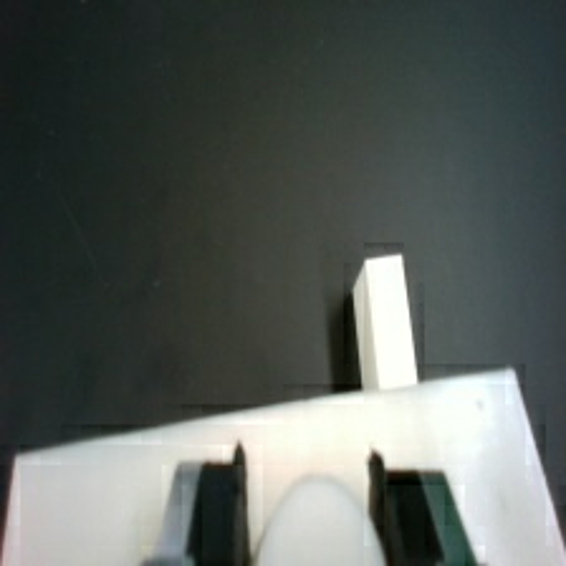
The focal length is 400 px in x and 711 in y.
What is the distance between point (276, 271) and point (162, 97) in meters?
0.098

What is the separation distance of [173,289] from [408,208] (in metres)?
0.149

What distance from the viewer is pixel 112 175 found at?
9.58 inches

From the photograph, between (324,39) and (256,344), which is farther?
(324,39)

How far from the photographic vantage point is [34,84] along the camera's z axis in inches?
9.86

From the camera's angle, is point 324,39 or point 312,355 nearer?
point 312,355

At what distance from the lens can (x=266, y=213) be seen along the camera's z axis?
9.73 inches

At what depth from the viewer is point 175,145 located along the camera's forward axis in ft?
0.822

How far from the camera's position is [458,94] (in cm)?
27.6

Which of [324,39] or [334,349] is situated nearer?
[334,349]

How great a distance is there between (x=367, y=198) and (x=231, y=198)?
0.284 ft

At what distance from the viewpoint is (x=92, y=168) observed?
24.3 centimetres

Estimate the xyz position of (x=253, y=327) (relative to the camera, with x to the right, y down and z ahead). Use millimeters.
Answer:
(-19, 16, 233)

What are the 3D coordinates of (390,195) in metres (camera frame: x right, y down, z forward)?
(0.066, -0.030, 0.257)

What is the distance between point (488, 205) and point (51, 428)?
271mm

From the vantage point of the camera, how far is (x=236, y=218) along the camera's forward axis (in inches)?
9.64

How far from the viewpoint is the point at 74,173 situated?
242 millimetres
